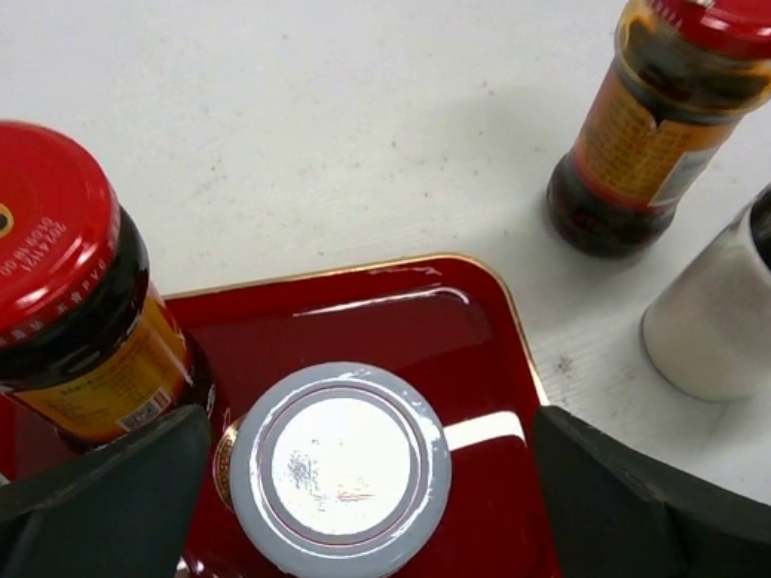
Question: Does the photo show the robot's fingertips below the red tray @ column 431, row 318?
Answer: Yes.

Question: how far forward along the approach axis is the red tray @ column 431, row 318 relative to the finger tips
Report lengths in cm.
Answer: Roughly 11.2 centimetres.

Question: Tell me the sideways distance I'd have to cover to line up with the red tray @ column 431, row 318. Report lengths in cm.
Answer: It comes to 2.7 centimetres to the right.

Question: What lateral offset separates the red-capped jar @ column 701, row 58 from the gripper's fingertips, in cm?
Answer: 11.4 centimetres to the right, roughly.

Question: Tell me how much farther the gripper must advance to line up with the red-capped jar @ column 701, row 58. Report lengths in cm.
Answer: 12.3 centimetres.

